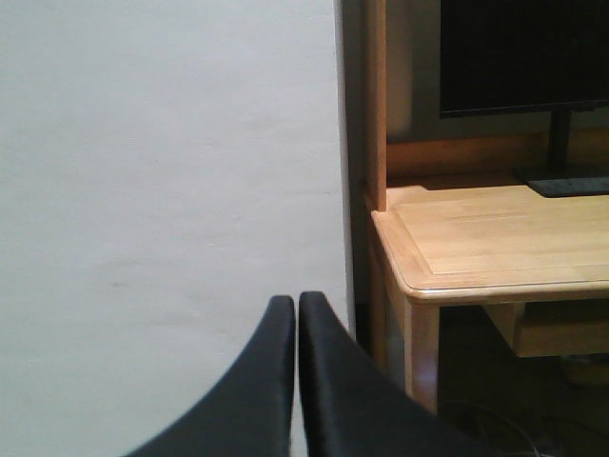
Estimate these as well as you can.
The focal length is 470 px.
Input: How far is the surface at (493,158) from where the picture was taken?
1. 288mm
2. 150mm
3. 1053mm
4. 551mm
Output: 3. 1053mm
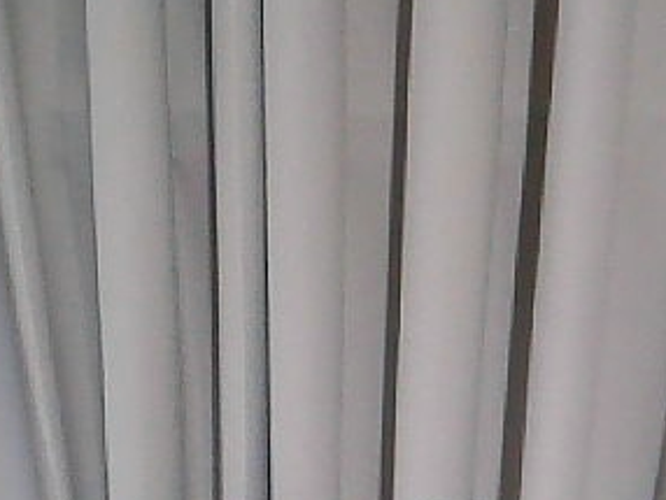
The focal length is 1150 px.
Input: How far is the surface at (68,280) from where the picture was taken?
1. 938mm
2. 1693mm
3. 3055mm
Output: 1. 938mm
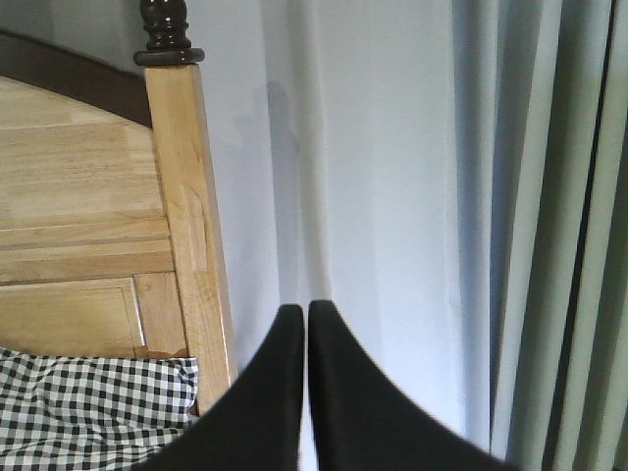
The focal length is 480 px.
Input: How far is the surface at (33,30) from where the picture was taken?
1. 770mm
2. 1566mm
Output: 1. 770mm
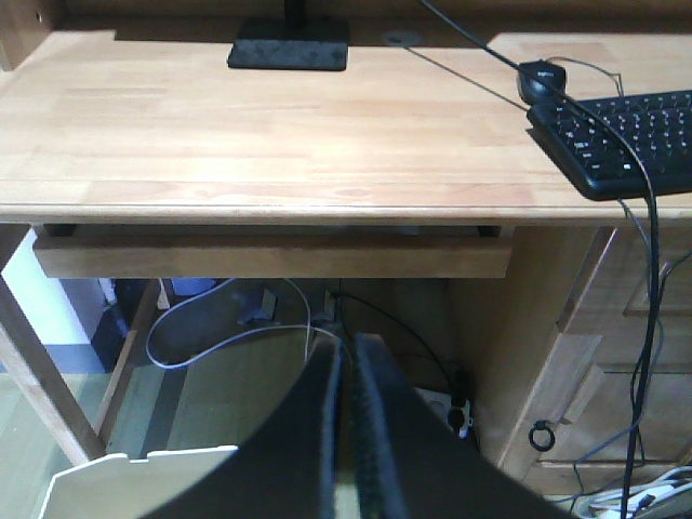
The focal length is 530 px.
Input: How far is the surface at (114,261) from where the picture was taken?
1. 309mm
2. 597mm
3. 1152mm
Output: 2. 597mm
